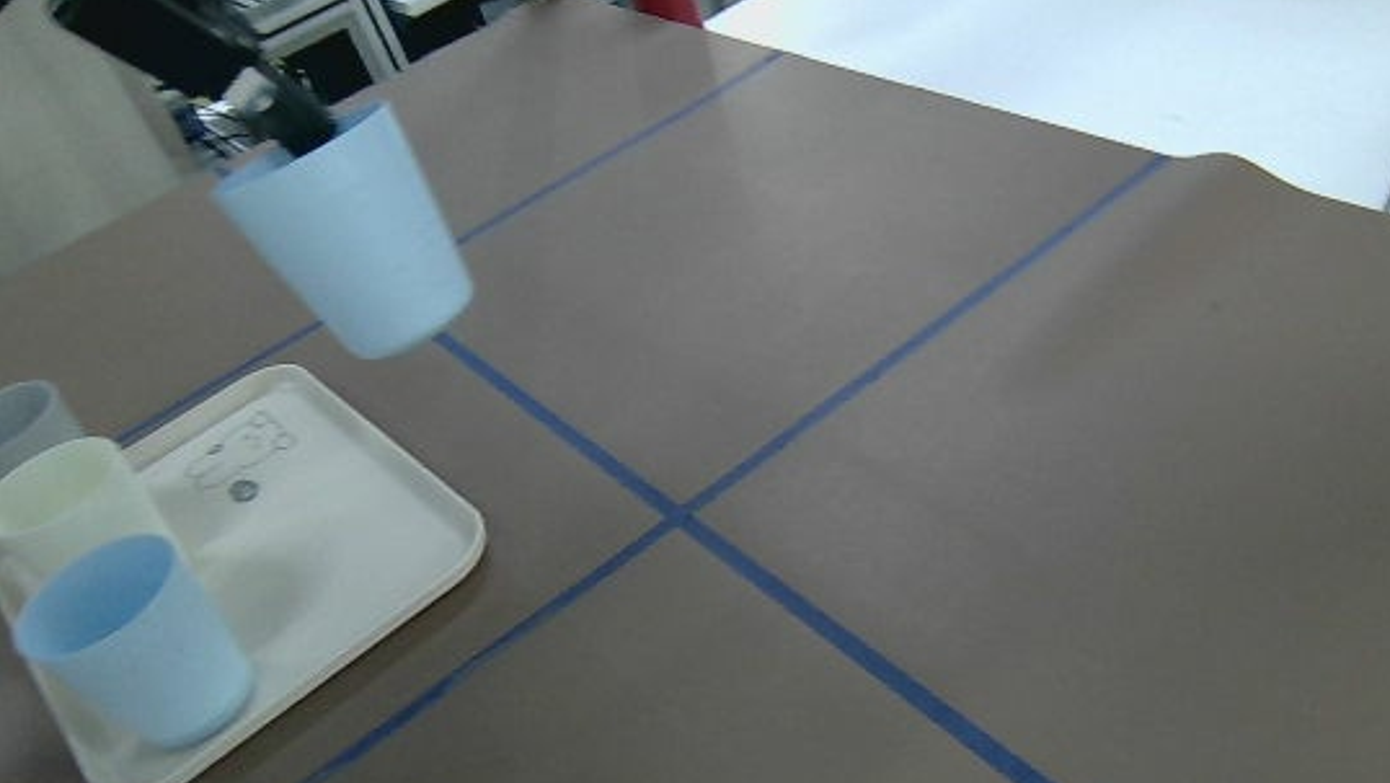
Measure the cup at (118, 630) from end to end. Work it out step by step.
Physical size ≈ 10.1 cm
Edge pixels: (73, 564), (196, 744)
Apparent size = sqrt((196 - 73)^2 + (744 - 564)^2) = 218 px
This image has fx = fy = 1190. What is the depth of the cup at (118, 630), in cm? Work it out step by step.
Depth = focal length * physical size / apparent size = 1190 * 10.1 / 218 = 55.1 cm
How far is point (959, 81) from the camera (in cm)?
113.0
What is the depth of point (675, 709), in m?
0.527
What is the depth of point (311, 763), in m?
0.554
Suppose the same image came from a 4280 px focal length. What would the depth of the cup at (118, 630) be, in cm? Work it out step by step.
Depth = focal length * physical size / apparent size = 4280 * 10.1 / 218 = 198.3 cm
